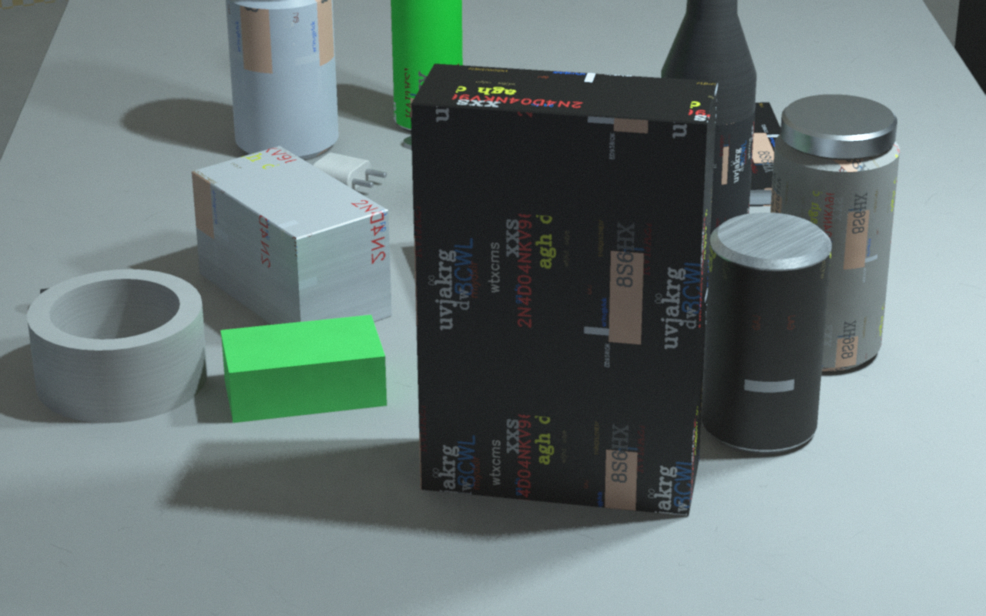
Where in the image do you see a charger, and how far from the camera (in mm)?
(348, 170), 1457 mm

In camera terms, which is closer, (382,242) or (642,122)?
(642,122)

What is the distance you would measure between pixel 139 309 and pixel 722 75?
385mm

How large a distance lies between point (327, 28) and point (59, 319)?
14.15 inches

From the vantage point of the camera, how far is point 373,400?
1.196m

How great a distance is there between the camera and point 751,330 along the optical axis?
111.2 cm

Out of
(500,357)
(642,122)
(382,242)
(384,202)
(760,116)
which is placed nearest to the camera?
(642,122)

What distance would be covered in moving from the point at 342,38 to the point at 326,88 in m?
0.250

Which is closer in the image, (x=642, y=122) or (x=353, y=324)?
(x=642, y=122)

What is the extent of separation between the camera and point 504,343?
106.7 cm

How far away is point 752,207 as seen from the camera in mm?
1437

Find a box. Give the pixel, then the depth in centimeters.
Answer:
[561,283], 104.5 centimeters

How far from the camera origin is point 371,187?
145.4cm

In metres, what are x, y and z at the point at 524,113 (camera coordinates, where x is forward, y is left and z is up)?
(1.005, -0.015, 0.095)

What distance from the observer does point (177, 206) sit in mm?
1444

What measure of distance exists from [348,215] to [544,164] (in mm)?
266

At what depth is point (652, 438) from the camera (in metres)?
1.077

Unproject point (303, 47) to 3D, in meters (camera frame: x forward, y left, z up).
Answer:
(1.469, 0.136, 0.186)

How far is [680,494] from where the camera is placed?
1.090 m
